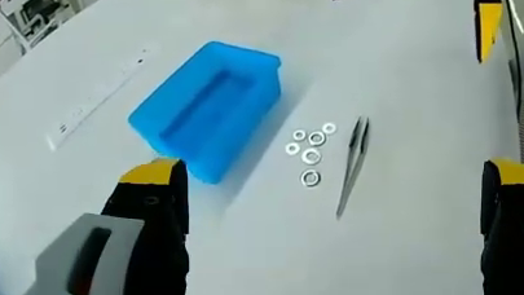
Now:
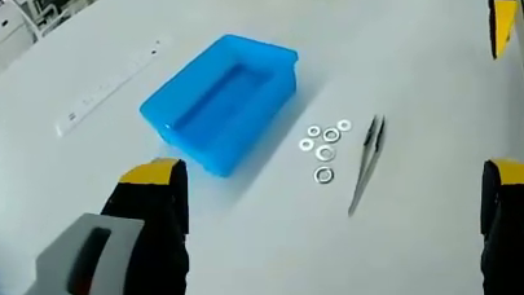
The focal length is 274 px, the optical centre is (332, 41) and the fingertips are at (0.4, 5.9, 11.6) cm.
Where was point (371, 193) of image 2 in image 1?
[359, 195]
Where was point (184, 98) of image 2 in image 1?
[171, 107]
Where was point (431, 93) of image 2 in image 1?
[416, 96]
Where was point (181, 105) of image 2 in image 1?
[169, 113]
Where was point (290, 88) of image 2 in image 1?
[274, 93]
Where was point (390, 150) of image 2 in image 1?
[375, 152]
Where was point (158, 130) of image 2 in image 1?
[147, 139]
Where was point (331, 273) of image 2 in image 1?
[324, 274]
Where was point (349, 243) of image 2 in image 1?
[341, 245]
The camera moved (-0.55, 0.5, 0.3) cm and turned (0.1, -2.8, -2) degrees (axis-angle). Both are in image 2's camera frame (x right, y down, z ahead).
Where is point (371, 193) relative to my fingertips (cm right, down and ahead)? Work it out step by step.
Match in image 1: (359, 195)
Lens distortion: too large to triangulate
Depth by eye ≈ 22.1 cm
Right of the camera ≈ 3.6 cm
Down from the camera ≈ 13.9 cm
From the fingertips = (right, down, depth) − fingertips = (3.6, 13.9, 22.1) − (0.4, 5.9, 11.6) = (3.2, 8.0, 10.5) cm
Would the fingertips close on that exact spot? no
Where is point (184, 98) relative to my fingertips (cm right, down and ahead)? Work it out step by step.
Match in image 1: (171, 107)
Lens distortion: too large to triangulate
Depth by eye ≈ 30.0 cm
Right of the camera ≈ -18.5 cm
Down from the camera ≈ 7.1 cm
From the fingertips = (right, down, depth) − fingertips = (-18.5, 7.1, 30.0) − (0.4, 5.9, 11.6) = (-18.9, 1.2, 18.4) cm
Would the fingertips close on that exact spot? no
